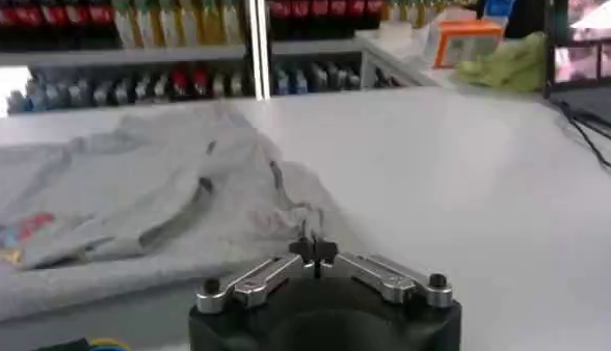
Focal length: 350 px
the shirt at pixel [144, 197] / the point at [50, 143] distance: 24 centimetres.
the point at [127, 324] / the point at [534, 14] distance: 132 centimetres.
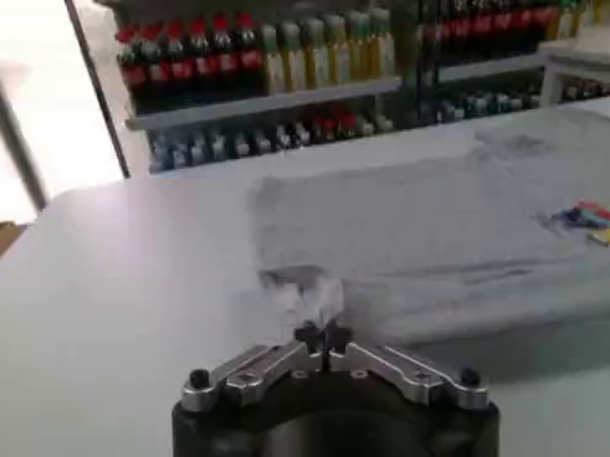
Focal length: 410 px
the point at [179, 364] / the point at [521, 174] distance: 39 centimetres.
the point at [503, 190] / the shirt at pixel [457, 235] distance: 10 centimetres.
